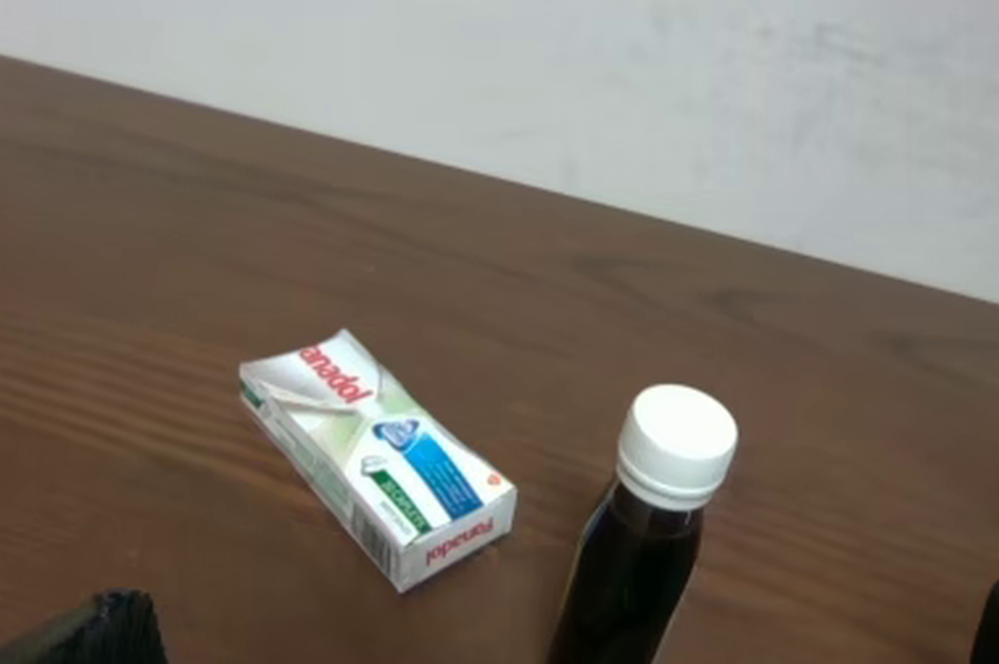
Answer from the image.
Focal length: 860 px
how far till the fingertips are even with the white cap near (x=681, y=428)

~117 millimetres

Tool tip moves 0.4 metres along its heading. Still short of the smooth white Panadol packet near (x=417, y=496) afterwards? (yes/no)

no

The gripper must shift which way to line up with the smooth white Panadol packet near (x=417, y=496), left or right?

left

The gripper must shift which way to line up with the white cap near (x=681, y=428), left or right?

right

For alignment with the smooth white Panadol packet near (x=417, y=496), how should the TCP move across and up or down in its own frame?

left: 45 millimetres / down: 110 millimetres

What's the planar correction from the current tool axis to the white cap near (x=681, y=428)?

right: 35 millimetres / down: 49 millimetres

